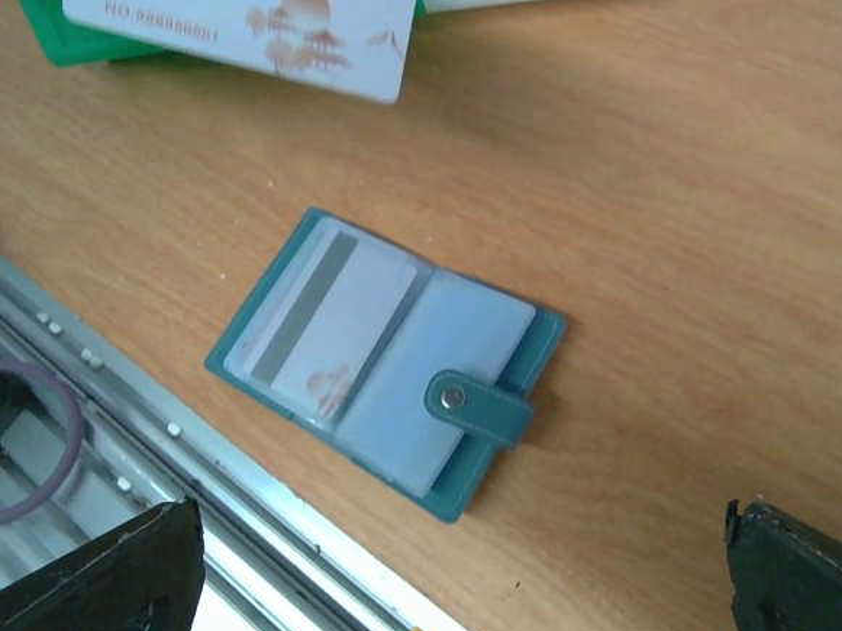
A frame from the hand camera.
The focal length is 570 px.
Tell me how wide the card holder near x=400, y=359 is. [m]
0.099 m
